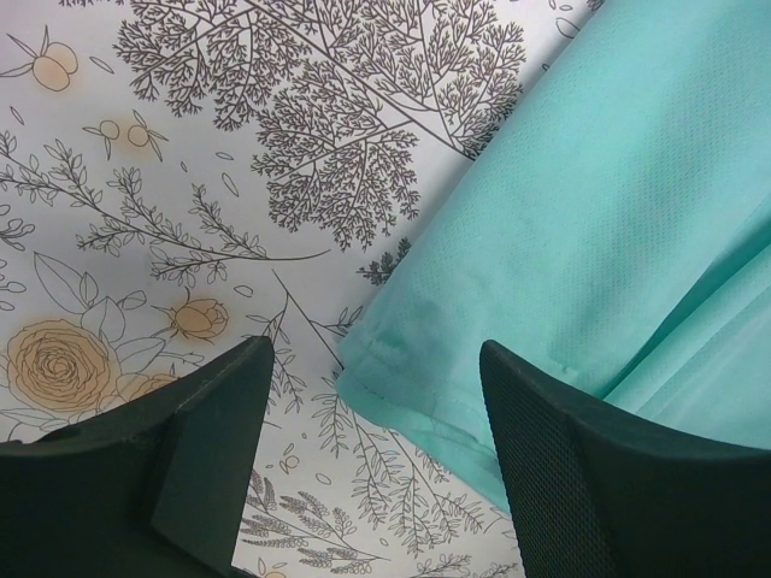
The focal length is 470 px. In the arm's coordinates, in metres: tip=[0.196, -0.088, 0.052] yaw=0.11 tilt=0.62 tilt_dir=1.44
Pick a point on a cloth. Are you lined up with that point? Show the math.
Cloth: pixel (598, 246)
Going straight down, the gripper lands at: (358, 317)
Gap right in the image: about 0.096 m
Gap up in the image: about 0.025 m
Image right, in the arm's axes = (cos(yaw), sin(yaw)) = (cos(0.11), sin(0.11)) = (0.994, 0.110)
Image up, in the arm's axes = (-sin(yaw), cos(yaw)) = (-0.110, 0.994)
Move = gap right * image right + gap up * image up = 0.096 * (0.994, 0.110) + 0.025 * (-0.110, 0.994) = (0.093, 0.035) m
Target = tip + move = (0.196, -0.088) + (0.093, 0.035) = (0.289, -0.053) m
Distance to move = sqrt(0.093^2 + 0.035^2) = 0.099 m
Lined up (within 0.02 m)? 0.099 >= 0.02, so no
